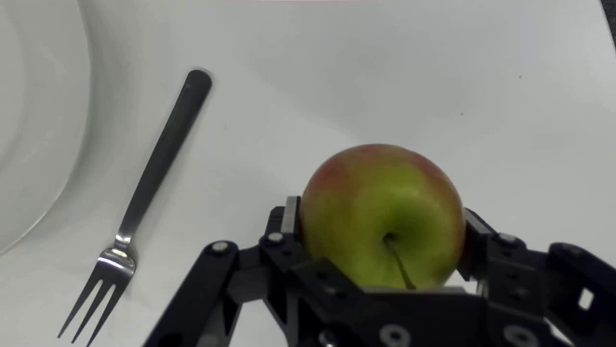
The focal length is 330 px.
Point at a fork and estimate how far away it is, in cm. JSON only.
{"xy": [159, 159], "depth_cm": 21.1}
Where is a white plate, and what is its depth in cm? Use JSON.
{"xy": [43, 144], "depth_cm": 19.2}
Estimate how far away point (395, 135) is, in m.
0.218
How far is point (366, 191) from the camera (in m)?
0.126
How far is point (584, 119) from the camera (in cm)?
22.1
